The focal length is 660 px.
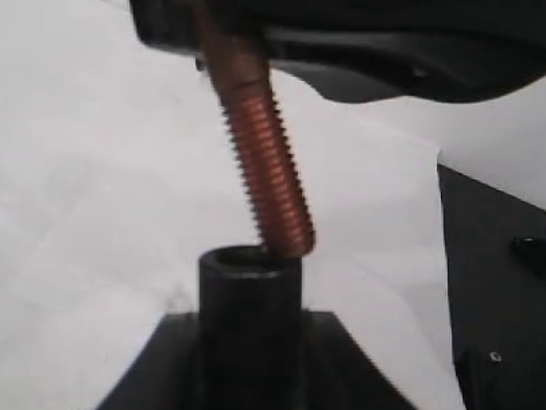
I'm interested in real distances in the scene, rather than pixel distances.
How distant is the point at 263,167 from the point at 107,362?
28.9 centimetres

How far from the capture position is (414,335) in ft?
1.566

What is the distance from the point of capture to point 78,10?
654 millimetres

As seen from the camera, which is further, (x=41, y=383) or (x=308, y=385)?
(x=41, y=383)

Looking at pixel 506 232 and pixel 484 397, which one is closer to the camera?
pixel 484 397

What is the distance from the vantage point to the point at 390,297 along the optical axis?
19.57 inches

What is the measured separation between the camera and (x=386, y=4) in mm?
115

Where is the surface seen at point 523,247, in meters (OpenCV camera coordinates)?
(0.224, 0.038, 0.615)

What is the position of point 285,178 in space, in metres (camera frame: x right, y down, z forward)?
(0.002, -0.004, 0.109)

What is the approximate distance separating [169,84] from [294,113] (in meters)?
0.128

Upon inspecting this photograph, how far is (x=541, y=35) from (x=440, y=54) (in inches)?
0.71

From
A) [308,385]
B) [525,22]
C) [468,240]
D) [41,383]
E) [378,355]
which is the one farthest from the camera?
[468,240]

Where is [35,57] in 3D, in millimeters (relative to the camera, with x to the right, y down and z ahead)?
(-205, -128, 564)

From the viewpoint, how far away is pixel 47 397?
340 mm

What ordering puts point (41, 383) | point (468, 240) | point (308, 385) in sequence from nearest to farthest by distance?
point (308, 385) < point (41, 383) < point (468, 240)

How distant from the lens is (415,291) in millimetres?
514

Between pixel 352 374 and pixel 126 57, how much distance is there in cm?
57.1

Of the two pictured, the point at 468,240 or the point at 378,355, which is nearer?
the point at 378,355

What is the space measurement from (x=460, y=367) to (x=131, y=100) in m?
0.335

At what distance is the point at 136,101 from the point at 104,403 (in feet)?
1.656

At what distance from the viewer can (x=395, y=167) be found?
64.6 cm

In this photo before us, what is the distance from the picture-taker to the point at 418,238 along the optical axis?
57.0cm

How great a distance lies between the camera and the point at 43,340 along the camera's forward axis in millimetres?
362
